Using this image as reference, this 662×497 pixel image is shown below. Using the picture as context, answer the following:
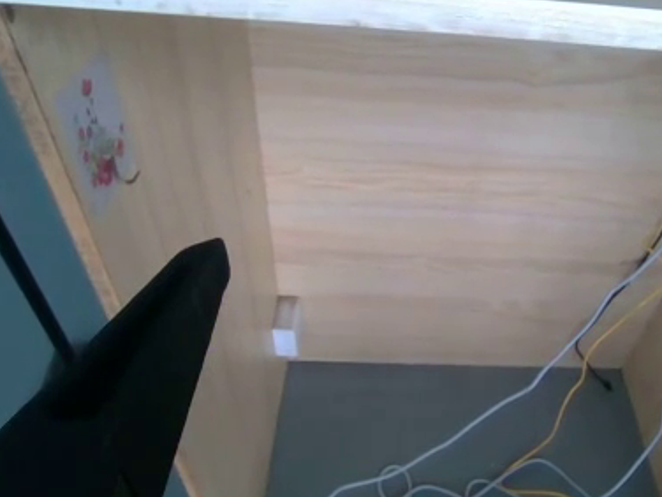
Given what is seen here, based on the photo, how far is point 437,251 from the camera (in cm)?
102.3

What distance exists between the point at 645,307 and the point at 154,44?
3.270 feet

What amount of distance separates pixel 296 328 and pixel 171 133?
635mm

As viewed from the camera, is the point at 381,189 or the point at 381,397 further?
the point at 381,397

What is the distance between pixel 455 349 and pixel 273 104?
0.64m

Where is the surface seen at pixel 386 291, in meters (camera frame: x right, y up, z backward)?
(0.107, -0.083, -1.096)

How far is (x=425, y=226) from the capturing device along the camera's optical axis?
987mm

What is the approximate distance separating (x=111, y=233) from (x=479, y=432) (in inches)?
37.00

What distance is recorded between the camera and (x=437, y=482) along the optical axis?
1.07 meters

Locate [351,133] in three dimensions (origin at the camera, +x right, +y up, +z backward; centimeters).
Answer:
(3.4, 16.6, -87.8)

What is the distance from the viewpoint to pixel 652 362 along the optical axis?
1080 millimetres

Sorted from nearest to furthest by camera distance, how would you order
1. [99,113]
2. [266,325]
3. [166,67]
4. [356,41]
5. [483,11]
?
[483,11], [99,113], [166,67], [356,41], [266,325]

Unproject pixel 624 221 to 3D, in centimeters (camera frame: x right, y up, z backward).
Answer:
(49.8, 4.6, -95.0)

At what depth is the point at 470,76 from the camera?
2.648 ft

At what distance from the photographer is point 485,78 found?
80.8cm

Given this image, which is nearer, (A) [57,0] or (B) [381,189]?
(A) [57,0]

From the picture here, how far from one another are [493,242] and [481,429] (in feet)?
1.28

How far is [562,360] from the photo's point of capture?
119.6cm

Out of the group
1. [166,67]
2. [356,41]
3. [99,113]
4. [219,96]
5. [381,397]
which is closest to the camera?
[99,113]

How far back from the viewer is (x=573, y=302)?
1.09 m

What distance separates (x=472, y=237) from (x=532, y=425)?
16.89 inches

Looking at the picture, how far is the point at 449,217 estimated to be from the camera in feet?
3.19

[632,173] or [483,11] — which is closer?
[483,11]
